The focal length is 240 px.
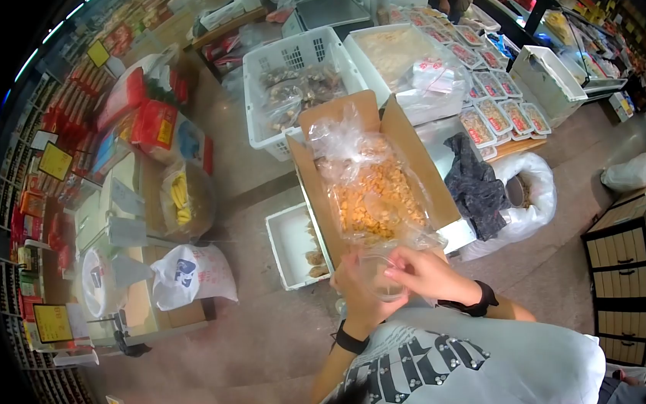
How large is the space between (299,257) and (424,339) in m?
1.108

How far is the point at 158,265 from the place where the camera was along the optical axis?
1.021m

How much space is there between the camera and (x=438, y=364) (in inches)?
7.88

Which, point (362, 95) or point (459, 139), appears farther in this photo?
point (459, 139)

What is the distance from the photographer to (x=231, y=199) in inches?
62.06

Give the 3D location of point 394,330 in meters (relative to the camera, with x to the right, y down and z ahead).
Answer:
(0.114, 0.212, 0.336)

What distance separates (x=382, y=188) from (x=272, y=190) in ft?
3.667

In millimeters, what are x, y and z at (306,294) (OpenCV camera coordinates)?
(-106, 557, 1358)

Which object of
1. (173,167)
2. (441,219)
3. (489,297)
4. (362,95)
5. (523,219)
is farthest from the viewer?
(173,167)

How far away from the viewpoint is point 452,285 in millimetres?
281

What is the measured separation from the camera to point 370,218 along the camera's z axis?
637 mm

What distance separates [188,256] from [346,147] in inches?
42.66

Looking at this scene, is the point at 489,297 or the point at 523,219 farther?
the point at 523,219

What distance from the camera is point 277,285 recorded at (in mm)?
1410

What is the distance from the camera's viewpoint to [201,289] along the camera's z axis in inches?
44.74

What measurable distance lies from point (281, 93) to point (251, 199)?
101.0cm

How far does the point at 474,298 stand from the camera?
0.271 m

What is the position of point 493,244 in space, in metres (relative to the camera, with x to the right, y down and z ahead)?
(0.789, 0.186, 0.883)

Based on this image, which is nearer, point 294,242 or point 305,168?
point 305,168

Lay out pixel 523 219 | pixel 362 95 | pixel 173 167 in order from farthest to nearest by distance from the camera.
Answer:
pixel 173 167 → pixel 523 219 → pixel 362 95

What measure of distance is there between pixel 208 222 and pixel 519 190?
1.628 metres

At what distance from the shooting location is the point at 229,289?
4.335 ft

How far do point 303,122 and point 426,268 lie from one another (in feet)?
1.381
